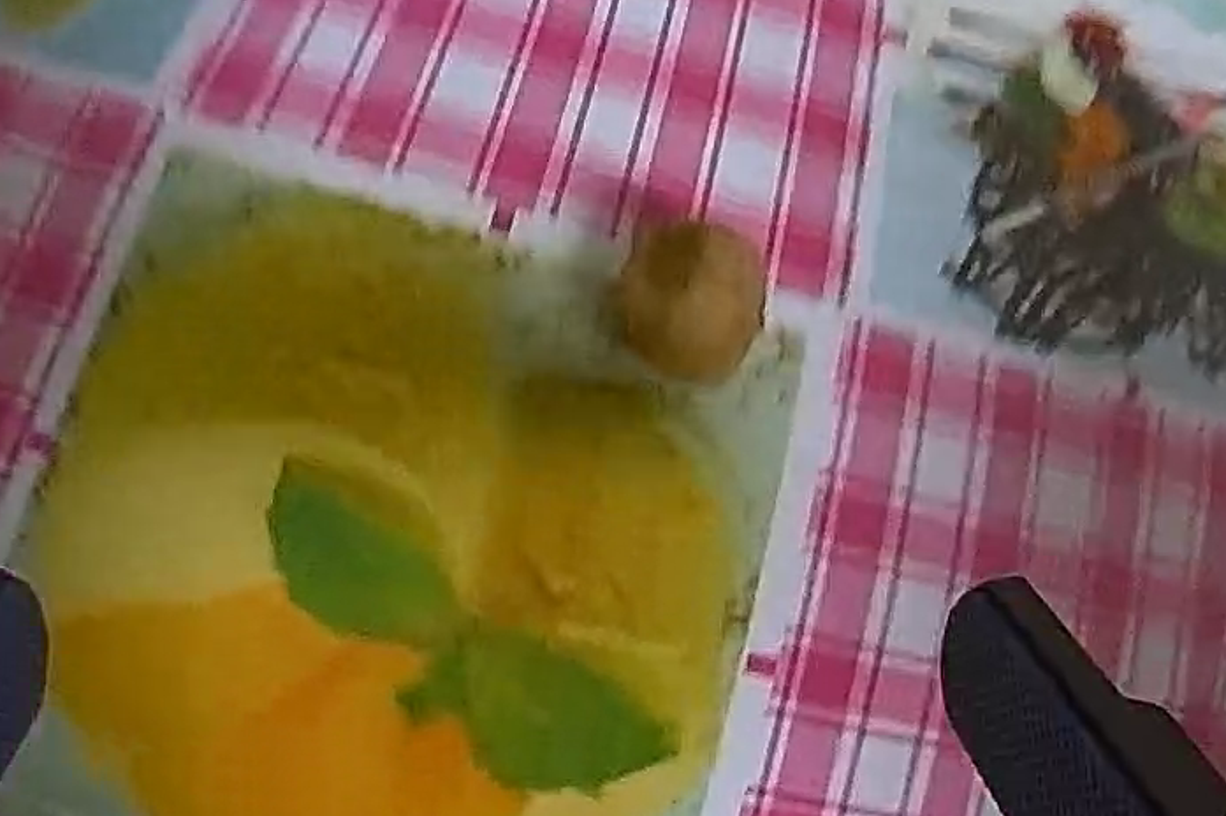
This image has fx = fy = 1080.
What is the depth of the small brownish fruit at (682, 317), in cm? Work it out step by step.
Real size ≈ 2.3 cm
Endpoints: (658, 369), (723, 229)
Size in the image = sqrt((723 - 658)^2 + (369 - 229)^2) = 154 px
Depth = focal length * real size / size in the image = 1080 * 2.3 / 154 = 16.1 cm
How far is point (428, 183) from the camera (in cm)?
17.8
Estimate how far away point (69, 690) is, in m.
0.142
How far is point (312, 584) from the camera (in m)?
0.151
